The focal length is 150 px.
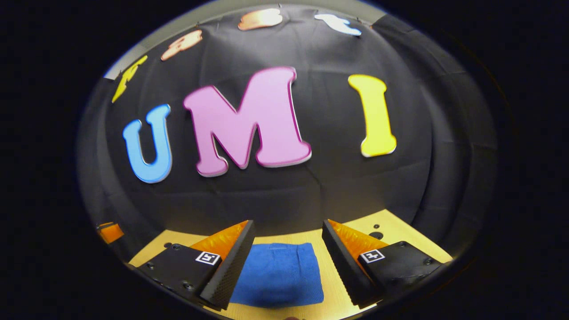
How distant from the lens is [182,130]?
374 millimetres

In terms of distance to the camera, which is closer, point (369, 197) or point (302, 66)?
point (302, 66)

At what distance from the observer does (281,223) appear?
0.471 meters

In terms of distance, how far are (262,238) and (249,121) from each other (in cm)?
49.2

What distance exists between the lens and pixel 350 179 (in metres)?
0.441

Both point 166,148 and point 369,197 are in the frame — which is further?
point 369,197

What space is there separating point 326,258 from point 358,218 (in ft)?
0.854

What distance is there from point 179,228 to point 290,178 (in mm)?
527

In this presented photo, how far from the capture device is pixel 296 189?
0.435m

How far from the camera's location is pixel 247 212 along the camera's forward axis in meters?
0.454

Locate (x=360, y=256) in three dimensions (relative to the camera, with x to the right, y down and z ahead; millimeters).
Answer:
(47, 66, 61)

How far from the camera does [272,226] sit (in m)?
0.474

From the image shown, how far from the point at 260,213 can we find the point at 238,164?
0.667 feet

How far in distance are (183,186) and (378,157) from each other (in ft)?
2.293

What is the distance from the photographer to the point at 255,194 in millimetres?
433

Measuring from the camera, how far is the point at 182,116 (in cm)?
36.7

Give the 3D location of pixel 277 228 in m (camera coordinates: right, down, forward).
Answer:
(-0.029, 0.272, 0.477)

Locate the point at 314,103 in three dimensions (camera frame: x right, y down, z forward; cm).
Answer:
(8.3, -19.8, 37.4)

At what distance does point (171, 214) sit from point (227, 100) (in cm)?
51.4

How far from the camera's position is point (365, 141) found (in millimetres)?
414
